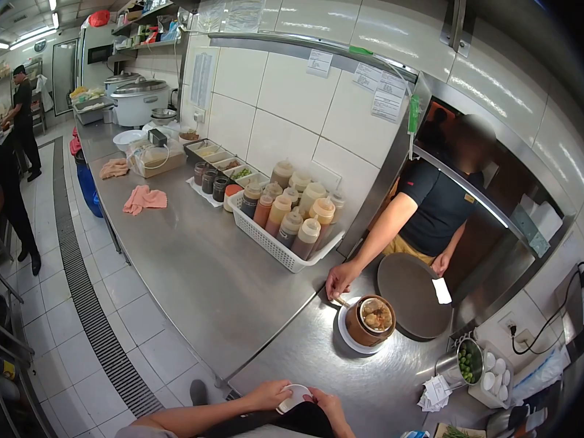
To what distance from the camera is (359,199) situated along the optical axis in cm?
70.9

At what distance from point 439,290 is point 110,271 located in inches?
79.94

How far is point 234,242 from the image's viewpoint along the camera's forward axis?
79.8cm

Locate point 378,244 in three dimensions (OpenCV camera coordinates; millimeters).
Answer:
(279, 82, 686)

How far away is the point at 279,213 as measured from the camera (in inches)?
25.66

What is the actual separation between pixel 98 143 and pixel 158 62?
50.13 inches

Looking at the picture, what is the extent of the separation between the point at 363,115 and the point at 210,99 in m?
0.77

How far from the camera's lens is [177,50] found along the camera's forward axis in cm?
92.4

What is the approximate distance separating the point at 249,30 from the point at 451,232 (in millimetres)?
1235

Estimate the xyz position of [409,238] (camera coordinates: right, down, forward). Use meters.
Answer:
(0.528, 0.086, 0.907)

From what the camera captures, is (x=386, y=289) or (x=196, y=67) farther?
(x=196, y=67)

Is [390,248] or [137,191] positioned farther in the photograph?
[390,248]

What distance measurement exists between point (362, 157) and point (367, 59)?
305 mm

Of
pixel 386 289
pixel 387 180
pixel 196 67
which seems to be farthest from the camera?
pixel 196 67

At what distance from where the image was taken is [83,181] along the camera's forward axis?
1220mm

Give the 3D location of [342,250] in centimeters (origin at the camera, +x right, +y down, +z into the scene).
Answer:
(18.8, 11.6, 81.0)

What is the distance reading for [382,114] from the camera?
0.55 m

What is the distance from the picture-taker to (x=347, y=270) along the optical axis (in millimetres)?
646

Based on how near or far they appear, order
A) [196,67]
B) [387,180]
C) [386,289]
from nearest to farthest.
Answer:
[387,180] → [386,289] → [196,67]

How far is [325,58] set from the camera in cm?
56.6

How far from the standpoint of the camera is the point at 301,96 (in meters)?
0.69

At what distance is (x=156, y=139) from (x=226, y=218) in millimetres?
571
